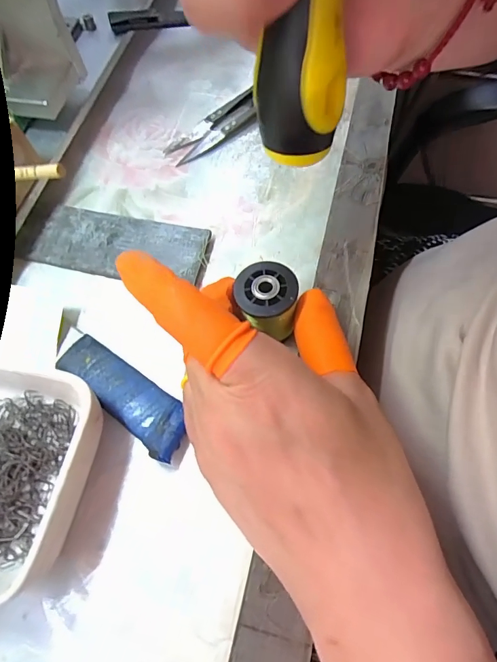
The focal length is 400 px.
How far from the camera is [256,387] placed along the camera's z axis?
120 mm

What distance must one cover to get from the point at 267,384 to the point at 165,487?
80 mm

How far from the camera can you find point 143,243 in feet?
0.714

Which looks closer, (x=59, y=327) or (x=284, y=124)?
(x=284, y=124)

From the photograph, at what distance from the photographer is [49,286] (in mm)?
215

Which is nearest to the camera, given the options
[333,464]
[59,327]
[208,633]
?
[333,464]

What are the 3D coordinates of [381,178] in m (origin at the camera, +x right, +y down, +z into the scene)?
(0.076, -0.087, 0.230)

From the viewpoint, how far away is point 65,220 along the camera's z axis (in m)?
0.229

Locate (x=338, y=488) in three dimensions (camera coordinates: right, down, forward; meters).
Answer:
(0.027, 0.047, 0.119)

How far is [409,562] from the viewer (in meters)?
0.117

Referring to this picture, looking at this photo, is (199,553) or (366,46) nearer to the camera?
(366,46)

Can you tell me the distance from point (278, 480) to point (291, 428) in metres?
0.017

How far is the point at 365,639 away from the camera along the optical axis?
11.3 cm

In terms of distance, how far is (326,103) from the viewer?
0.124 m

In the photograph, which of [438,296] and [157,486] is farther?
[438,296]

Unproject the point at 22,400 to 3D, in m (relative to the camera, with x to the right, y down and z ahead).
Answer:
(-0.100, 0.031, 0.178)

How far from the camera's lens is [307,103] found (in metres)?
0.123

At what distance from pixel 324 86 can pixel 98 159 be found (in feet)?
0.584

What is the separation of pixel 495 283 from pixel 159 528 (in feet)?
0.642

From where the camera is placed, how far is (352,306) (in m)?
0.198

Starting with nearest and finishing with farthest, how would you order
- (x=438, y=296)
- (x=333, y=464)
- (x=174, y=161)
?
(x=333, y=464) < (x=438, y=296) < (x=174, y=161)

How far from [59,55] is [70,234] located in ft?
0.317

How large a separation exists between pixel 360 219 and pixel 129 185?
0.449 ft
